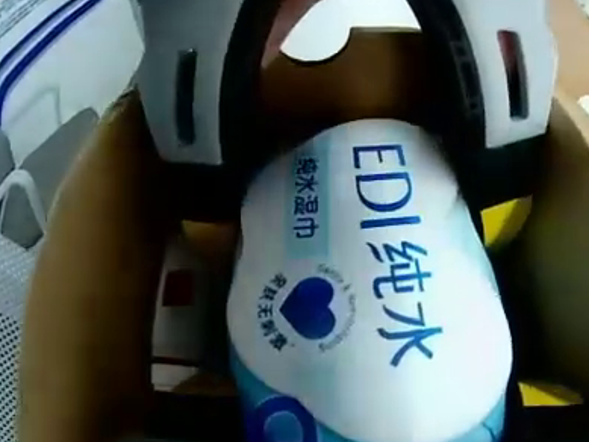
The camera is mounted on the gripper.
Camera distance of the pack located at [368, 320], in mm? A rough figure will do. Don't use digits. Answer: seventy millimetres
Give me the depth of point [358, 133]. In mm, please. A rough figure will do. Don't use digits. Answer: one hundred four millimetres
How much more distant from the viewpoint is point [408, 23] than point [364, 87], in mm? A rough figure will do. Don't use digits. Answer: one hundred sixty-eight millimetres
